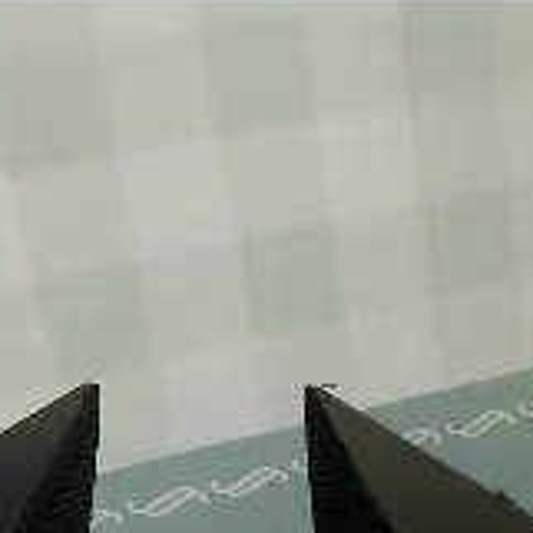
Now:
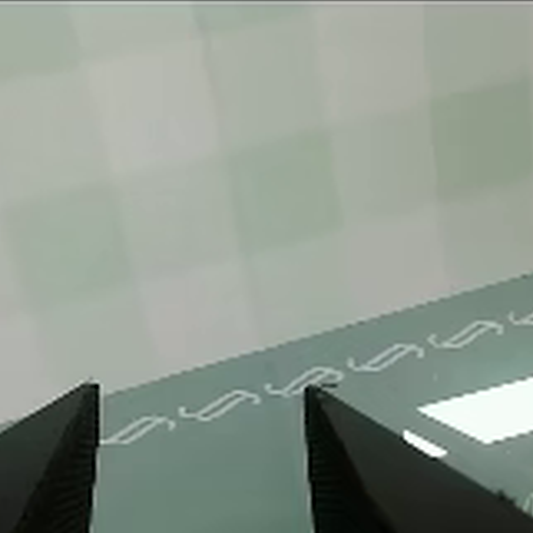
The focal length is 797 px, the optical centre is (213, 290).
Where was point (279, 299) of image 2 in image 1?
[464, 340]
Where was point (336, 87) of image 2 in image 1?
[521, 155]
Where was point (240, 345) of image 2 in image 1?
[427, 381]
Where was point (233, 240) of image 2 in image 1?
[429, 282]
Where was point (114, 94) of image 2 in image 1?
[342, 148]
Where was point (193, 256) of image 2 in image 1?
[394, 295]
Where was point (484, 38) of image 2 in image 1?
out of view
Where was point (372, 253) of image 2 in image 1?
out of view
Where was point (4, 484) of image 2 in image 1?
on the gripper
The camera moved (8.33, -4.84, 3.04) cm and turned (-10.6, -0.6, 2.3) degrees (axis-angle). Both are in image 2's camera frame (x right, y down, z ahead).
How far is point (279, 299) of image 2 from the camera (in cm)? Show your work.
Same point in image 1: (464, 340)
Lens distortion: small
Corrected for the turn = (464, 340) rotated by (10.6, 0.6, -2.3) degrees = (474, 182)
Shift in x = 474 − 279 = 195 px
Pixels from centre = 474 − 213 = 261 px
Depth = (focal length × move right − pixels from centre × move ahead) ÷ shift = (797 × 8.33 − 261 × 3.04) ÷ 195 = (6639.01 − 793.44) ÷ 195 = 5845.57 ÷ 195 = 30.0 cm
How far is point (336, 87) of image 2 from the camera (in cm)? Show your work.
Same point in image 1: (521, 155)
Lens distortion: small
Corrected for the turn = (521, 155) rotated by (10.6, 0.6, -2.3) degrees = (538, -18)
Shift in x = 538 − 336 = 202 px
Pixels from centre = 538 − 213 = 325 px
Depth = (focal length × move right − pixels from centre × move ahead) ÷ shift = (797 × 8.33 − 325 × 3.04) ÷ 202 = (6639.01 − 988) ÷ 202 = 5651.01 ÷ 202 = 28.0 cm
